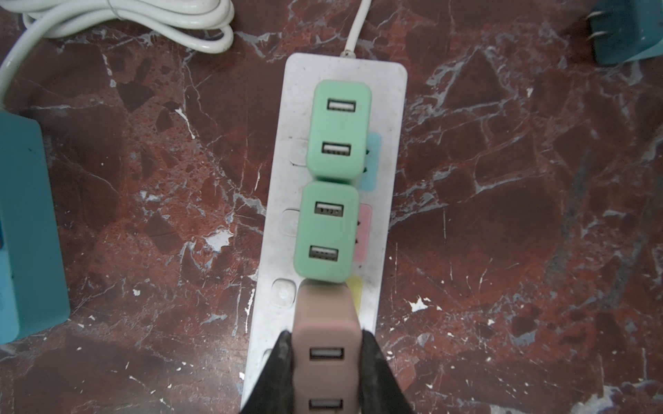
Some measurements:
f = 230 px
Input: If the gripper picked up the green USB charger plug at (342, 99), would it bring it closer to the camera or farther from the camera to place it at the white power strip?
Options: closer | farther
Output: farther
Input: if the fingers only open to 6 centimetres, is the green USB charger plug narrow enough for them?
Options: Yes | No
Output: Yes
